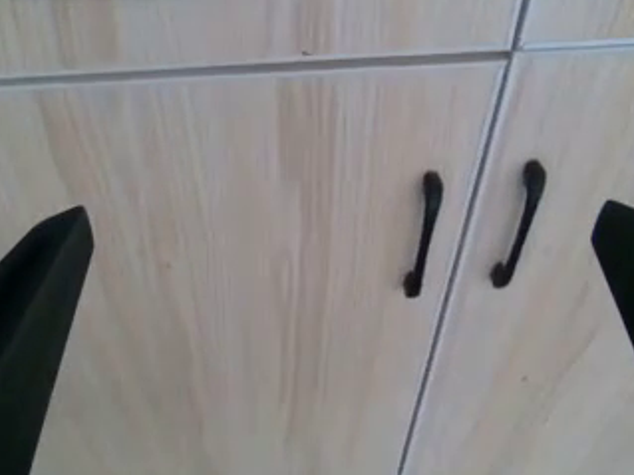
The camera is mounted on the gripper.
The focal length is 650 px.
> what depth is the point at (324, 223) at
519 millimeters
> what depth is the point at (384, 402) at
754 millimeters
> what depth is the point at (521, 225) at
540 millimeters
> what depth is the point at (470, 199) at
527 millimeters
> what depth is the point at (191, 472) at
817 millimeters
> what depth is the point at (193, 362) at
635 millimeters
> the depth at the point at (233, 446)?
781 millimeters
